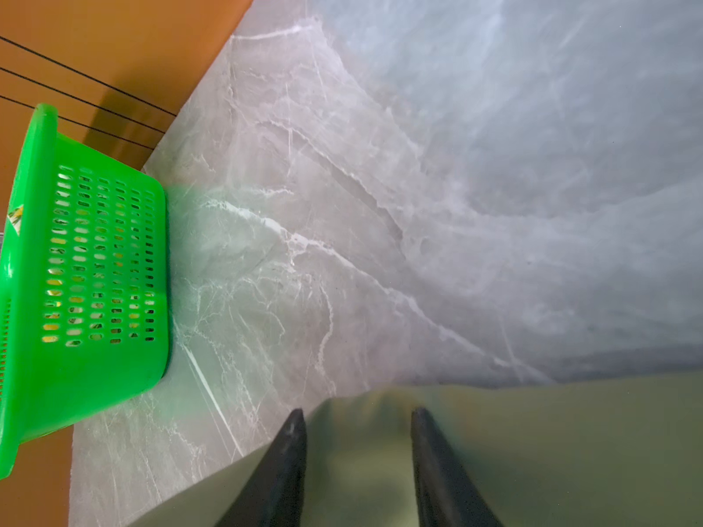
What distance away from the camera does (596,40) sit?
9.0cm

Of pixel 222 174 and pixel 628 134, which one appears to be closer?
pixel 628 134

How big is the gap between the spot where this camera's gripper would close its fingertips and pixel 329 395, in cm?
5.6

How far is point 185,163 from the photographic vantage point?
29.1cm

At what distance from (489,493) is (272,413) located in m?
0.120

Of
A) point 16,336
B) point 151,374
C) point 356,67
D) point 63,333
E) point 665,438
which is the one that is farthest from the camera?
point 151,374

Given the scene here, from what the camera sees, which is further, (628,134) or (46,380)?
(46,380)

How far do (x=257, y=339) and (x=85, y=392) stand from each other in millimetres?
132

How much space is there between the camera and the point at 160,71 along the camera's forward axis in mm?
314

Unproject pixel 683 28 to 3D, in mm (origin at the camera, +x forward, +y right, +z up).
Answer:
(78, 92, 61)

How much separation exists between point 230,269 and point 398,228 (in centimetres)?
14.1

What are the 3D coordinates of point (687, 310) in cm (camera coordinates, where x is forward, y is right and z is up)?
(7.4, 8.6, -1.1)

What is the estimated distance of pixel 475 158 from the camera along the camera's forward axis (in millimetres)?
112

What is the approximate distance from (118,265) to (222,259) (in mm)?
96

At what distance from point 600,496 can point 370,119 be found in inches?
6.10

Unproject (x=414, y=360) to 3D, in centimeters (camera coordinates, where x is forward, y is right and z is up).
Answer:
(12.1, 2.6, -3.7)

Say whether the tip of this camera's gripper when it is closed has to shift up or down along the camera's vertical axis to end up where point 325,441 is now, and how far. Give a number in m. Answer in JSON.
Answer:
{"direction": "down", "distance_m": 0.030}

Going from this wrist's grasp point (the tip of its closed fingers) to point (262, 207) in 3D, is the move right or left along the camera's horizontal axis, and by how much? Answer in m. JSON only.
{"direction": "left", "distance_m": 0.061}

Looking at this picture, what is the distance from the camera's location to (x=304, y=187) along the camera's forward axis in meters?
0.175

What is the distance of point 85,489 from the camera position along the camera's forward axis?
1.329 feet

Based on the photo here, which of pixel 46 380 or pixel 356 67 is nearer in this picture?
pixel 356 67

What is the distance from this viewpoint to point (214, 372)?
0.724 ft

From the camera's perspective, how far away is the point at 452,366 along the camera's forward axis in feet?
0.365

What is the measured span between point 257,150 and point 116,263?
0.493 ft

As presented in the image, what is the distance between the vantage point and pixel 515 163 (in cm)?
10.3

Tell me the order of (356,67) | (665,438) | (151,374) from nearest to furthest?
(665,438)
(356,67)
(151,374)

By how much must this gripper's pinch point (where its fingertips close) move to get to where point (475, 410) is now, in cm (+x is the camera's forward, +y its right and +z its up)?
(0.7, 4.2, 0.0)
